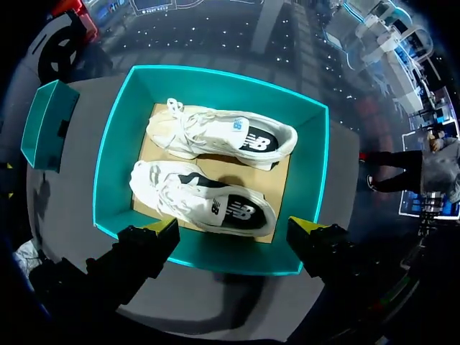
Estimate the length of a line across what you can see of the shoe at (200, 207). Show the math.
Physical span ~ 7.8 cm
Edges: (194, 224), (210, 179)
Span in pixels = sqrt((210 - 194)**2 + (224 - 179)**2) = 48 px
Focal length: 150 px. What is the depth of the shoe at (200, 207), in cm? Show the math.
Distance from the camera = focal length * physical span / span in pixels = 150 * 7.8 / 48 = 24.4 cm
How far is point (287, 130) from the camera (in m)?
0.241
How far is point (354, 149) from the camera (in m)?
0.387
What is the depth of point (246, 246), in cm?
28.8
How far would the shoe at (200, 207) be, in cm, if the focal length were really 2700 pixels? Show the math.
Distance from the camera = focal length * physical span / span in pixels = 2700 * 7.8 / 48 = 438.8 cm
